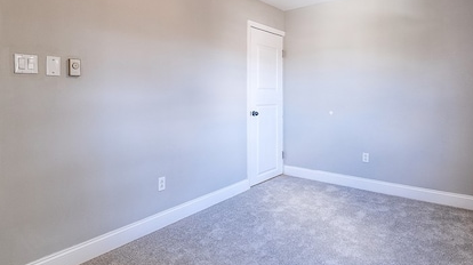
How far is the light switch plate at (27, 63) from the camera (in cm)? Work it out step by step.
Edge pixels: (13, 63), (38, 63)
True span ≈ 15.1 cm
Apparent span = 38 − 13 = 25 px
Focal length ≈ 290 px
Distance = focal length × true span ÷ apparent span = 290 × 15.1 ÷ 25 = 175.2 cm
